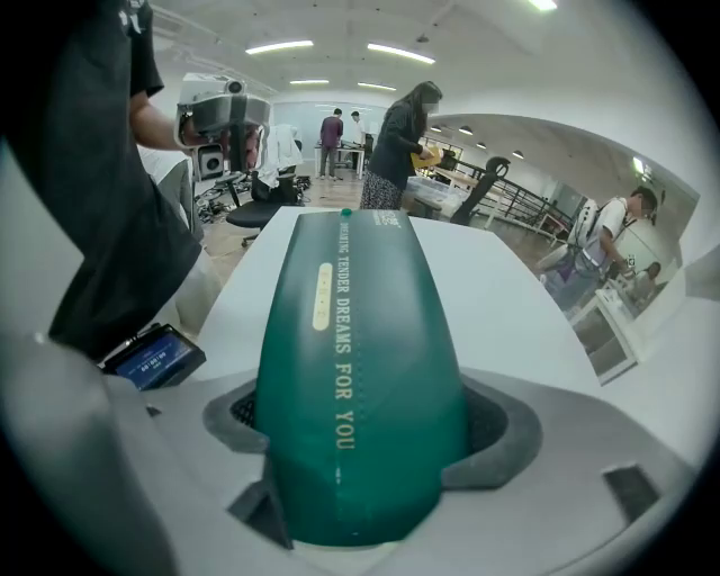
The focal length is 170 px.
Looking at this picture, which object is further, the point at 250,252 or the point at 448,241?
the point at 448,241

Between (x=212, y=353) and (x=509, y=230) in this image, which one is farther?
(x=509, y=230)

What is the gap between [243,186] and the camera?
121.62 inches

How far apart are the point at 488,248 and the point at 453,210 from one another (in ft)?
2.78

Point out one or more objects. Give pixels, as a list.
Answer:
- packet (360, 326)

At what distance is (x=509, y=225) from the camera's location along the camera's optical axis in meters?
3.36

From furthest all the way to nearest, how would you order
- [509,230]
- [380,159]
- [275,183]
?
[509,230], [275,183], [380,159]

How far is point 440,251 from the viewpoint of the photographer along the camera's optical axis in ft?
1.75

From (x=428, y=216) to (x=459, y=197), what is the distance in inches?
13.48

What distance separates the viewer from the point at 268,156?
1.20 m

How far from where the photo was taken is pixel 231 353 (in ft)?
0.77

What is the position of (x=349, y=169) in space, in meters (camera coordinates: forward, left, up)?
(4.677, 0.419, 3.583)

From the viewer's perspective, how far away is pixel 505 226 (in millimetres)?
3236

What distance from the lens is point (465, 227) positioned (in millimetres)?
714

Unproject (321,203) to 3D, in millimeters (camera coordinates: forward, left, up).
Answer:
(2695, 713, 1391)

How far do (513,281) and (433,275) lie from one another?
341 millimetres

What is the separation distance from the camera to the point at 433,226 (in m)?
0.66

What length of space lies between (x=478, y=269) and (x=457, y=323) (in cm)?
27.1
